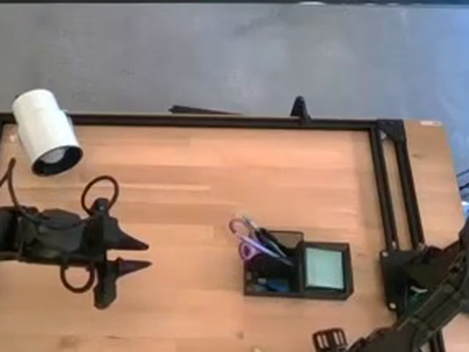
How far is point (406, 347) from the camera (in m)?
0.69
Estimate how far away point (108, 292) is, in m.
0.79
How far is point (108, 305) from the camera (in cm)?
81.2
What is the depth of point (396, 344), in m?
0.70
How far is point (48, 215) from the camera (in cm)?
73.0
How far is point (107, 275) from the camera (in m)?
0.80
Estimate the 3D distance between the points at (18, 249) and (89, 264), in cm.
12.0
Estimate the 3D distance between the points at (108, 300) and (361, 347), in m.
0.37
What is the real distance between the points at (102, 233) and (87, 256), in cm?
5.2
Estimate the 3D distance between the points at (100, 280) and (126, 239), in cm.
9.9
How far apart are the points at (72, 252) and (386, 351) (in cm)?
46.9
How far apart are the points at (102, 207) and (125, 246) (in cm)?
10.9
